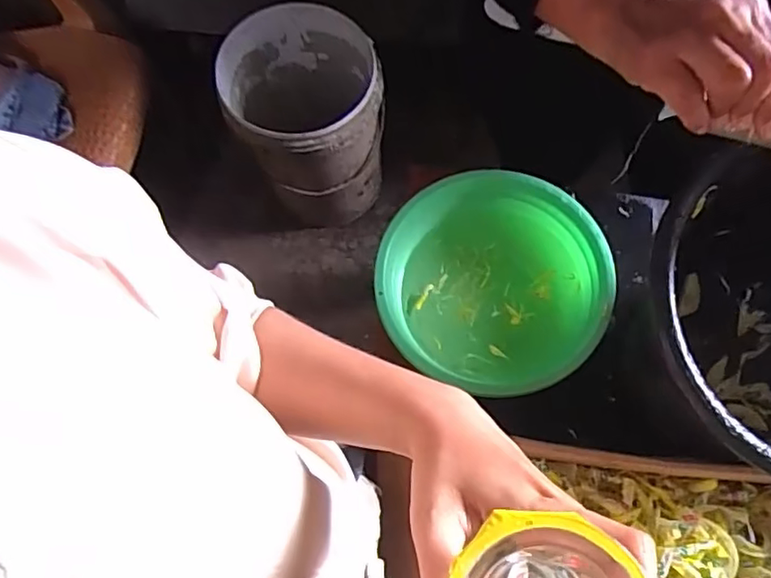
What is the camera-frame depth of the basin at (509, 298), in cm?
60.8
